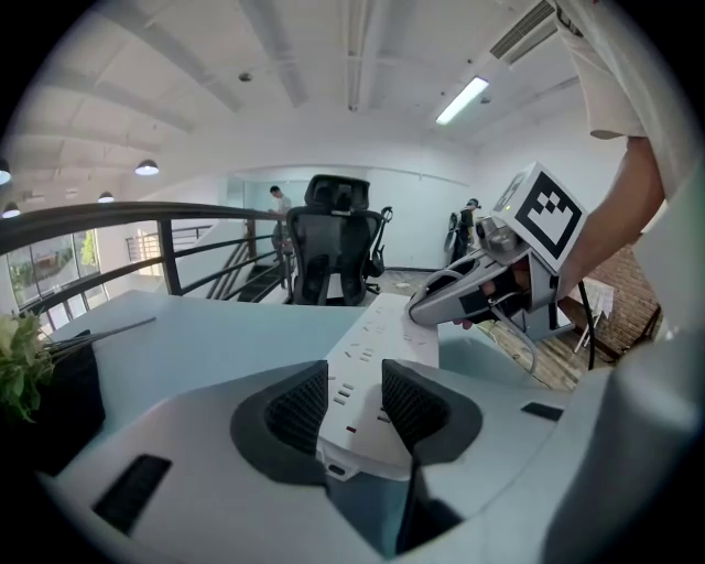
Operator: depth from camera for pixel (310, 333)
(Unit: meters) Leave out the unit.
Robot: 0.2
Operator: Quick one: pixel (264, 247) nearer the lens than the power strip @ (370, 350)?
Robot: nope
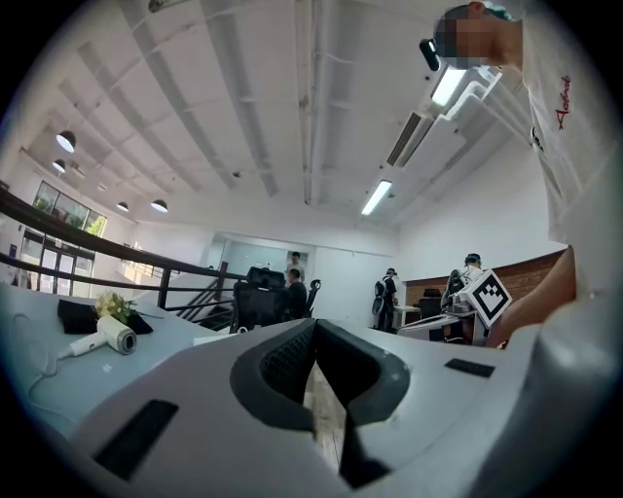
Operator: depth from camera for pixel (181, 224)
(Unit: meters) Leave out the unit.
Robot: 4.0
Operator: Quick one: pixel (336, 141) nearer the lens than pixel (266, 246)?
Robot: yep
